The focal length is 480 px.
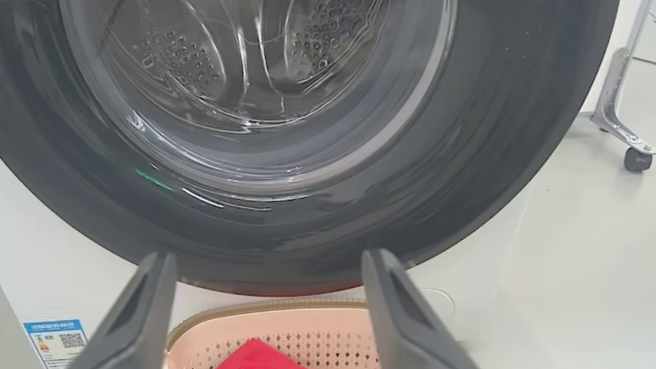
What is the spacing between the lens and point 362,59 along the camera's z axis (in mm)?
432

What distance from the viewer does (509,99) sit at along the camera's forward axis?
37.1 centimetres

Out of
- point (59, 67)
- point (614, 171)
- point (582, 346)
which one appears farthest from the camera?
point (614, 171)

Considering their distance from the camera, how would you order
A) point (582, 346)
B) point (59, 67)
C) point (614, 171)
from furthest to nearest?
point (614, 171)
point (582, 346)
point (59, 67)

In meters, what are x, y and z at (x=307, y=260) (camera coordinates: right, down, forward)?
(-0.018, 0.071, 0.436)

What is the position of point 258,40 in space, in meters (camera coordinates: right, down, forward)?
(-0.061, -0.129, 0.425)

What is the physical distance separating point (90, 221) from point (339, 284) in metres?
0.23

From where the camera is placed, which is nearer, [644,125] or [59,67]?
[59,67]

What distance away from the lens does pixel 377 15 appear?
0.41 m

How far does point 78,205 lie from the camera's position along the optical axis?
0.39 m

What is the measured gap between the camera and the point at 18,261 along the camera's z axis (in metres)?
0.44

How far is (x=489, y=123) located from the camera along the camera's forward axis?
15.26 inches

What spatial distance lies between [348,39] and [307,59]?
0.131 feet

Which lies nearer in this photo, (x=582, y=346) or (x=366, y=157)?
(x=366, y=157)

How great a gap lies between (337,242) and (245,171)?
0.11 m

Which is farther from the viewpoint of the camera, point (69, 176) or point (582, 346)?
point (582, 346)

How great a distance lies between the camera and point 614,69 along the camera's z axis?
1126 millimetres

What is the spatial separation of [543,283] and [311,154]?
0.53 metres

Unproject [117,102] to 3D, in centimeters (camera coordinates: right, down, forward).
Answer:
(-18.4, -7.2, 40.0)

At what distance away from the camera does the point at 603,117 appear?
1.19 metres

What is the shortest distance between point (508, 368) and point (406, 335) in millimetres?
648

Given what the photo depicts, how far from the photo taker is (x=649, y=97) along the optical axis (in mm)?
1489

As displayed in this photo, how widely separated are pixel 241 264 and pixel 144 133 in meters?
0.15
